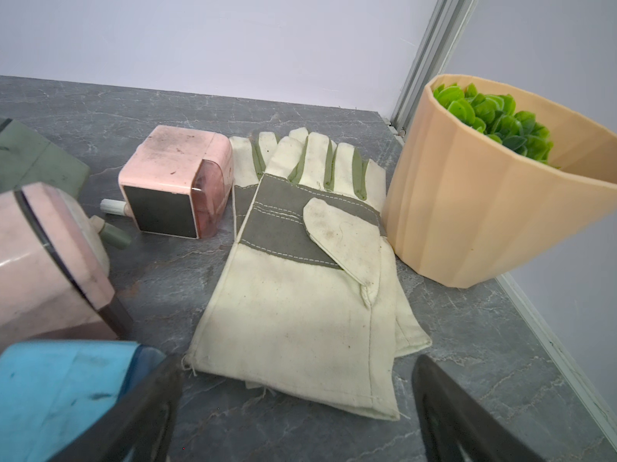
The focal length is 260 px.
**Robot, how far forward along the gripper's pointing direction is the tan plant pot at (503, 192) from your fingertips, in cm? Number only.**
8.0

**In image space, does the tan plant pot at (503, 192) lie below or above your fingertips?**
above

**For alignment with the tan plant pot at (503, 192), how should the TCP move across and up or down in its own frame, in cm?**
right by 12.0, then up by 3.7

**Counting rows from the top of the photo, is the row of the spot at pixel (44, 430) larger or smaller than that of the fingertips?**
larger

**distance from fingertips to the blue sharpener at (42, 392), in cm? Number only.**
8.6

